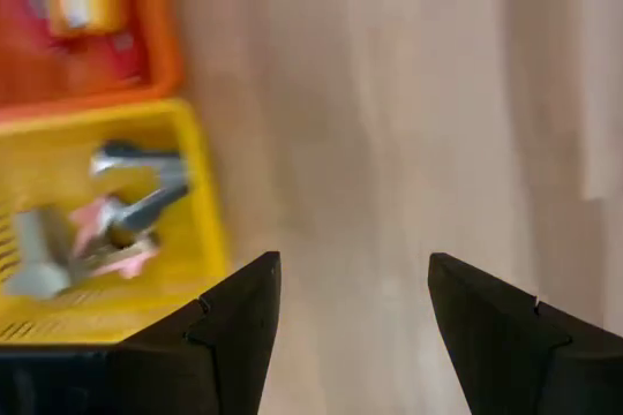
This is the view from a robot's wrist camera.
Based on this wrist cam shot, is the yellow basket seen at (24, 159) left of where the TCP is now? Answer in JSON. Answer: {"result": true}
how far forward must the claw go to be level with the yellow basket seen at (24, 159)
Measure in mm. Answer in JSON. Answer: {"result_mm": 111}
